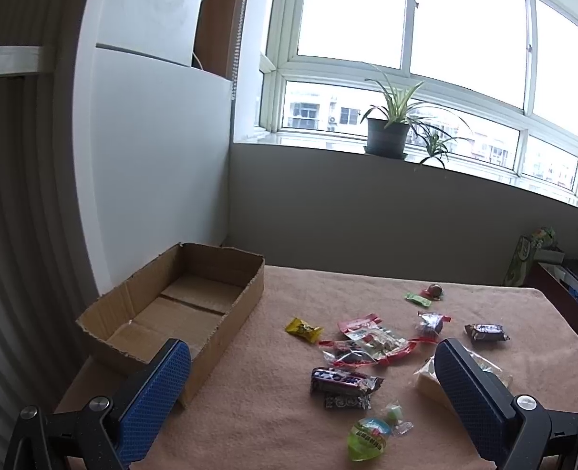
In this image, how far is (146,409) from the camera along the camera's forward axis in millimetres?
70

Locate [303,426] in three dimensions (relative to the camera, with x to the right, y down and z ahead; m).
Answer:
(0.011, 0.187, 0.245)

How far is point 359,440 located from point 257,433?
0.321 ft

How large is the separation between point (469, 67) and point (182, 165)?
1.676 m

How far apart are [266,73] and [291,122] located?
0.316m

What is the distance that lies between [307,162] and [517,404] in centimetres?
86.8

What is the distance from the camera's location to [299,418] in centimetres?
25.4

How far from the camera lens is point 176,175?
56.5 centimetres

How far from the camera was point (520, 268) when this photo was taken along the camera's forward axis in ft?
2.792

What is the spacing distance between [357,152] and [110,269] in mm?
739

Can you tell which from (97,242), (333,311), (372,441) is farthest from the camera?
(333,311)

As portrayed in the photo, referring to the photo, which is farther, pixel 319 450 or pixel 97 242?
pixel 97 242

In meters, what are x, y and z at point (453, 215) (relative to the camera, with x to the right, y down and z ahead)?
(0.552, -0.074, 0.882)

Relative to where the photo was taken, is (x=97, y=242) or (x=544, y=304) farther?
(x=544, y=304)

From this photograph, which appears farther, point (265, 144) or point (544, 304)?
point (265, 144)

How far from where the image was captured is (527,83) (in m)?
1.212

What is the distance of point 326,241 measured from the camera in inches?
37.94

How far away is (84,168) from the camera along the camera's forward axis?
286 millimetres

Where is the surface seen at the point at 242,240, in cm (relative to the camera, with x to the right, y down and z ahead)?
(-15.8, 1.8, 99.5)

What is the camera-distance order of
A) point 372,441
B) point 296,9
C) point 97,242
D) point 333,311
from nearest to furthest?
point 372,441 → point 97,242 → point 333,311 → point 296,9

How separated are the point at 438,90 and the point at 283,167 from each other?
1121mm

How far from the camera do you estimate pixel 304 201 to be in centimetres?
92.2

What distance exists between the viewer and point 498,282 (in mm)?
949
